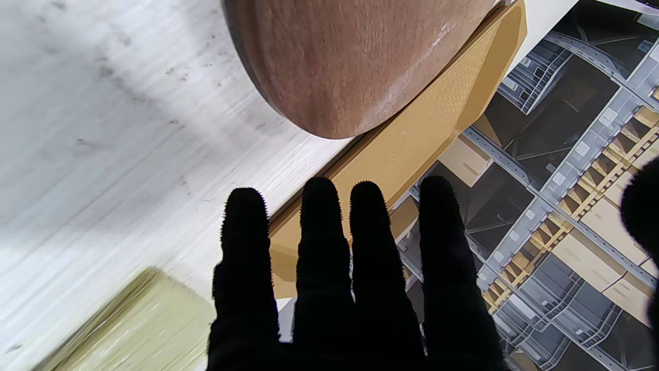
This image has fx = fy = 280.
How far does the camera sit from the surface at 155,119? The range from the camera to the surface at 155,119 is 3.9 in.
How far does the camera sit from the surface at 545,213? The range from the camera to the surface at 545,213 is 20.0 in.
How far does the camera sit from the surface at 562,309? The range from the camera to the surface at 562,309 is 18.7 in.
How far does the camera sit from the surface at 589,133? The range from the camera to the surface at 589,133 is 20.0 in.
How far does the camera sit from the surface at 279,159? The range from the camera to the surface at 279,159 is 6.5 in.
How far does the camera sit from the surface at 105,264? The range from the camera to the surface at 105,264 is 4.8 in.
